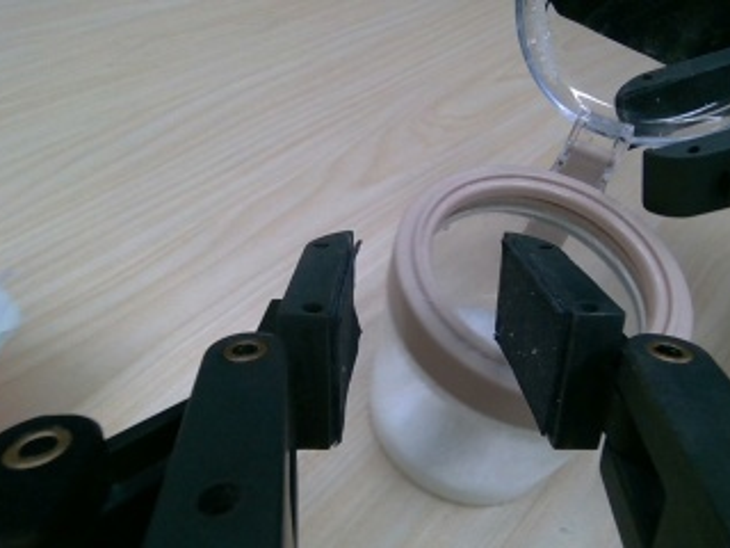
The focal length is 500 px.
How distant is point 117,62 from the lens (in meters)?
0.336

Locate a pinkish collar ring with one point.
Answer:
(550, 229)

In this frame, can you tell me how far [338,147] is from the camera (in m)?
0.298

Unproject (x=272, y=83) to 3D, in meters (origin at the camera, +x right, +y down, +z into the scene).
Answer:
(-0.061, -0.127, 0.335)

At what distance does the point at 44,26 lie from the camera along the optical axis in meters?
0.358

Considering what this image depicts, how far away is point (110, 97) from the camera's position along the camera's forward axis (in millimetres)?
312

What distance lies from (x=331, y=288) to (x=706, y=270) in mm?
259

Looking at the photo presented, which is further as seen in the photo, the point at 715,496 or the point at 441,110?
the point at 441,110

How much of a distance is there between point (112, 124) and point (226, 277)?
136 mm

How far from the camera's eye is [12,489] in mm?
54

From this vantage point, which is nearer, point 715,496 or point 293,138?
point 715,496

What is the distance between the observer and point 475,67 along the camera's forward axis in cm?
36.8

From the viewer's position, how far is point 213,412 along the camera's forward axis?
61 mm

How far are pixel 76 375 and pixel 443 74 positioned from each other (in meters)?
0.298

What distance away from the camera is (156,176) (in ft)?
0.891

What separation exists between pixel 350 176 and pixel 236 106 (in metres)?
0.095

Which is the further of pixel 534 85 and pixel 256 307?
pixel 534 85

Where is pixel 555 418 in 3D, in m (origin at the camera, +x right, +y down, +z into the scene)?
(0.030, 0.023, 0.076)
